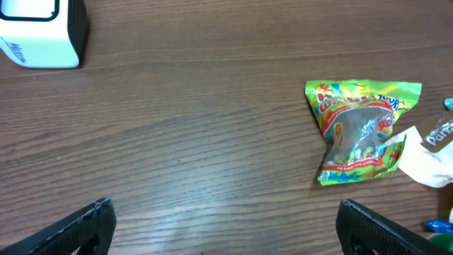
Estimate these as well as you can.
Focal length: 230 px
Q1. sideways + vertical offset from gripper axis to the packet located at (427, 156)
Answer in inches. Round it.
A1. Right by 11 inches, down by 4 inches

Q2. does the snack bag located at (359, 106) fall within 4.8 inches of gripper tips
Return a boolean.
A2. False

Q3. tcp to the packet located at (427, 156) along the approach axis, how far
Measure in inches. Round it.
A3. Around 7 inches

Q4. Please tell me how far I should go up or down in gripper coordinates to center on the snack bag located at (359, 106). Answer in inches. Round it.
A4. Down by 1 inch

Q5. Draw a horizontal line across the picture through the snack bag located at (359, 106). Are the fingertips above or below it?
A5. Below

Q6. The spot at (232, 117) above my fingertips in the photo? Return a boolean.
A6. True

